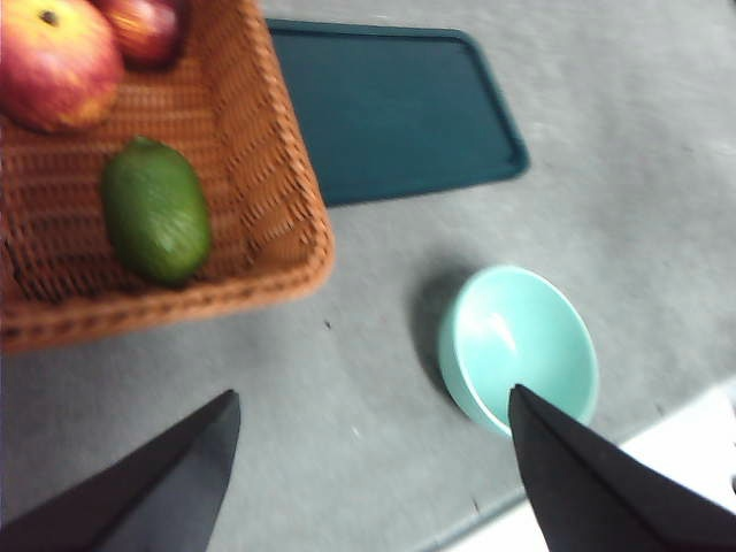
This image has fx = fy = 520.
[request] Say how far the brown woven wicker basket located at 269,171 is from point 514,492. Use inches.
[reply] ~11.1 in.
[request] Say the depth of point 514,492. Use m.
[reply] ~0.378 m.
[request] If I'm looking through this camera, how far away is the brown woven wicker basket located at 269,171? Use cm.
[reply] ~33.1 cm.
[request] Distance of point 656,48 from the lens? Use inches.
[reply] ~27.6 in.
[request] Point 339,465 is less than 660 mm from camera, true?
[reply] Yes.
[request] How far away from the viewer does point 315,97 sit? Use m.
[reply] ~0.418 m.
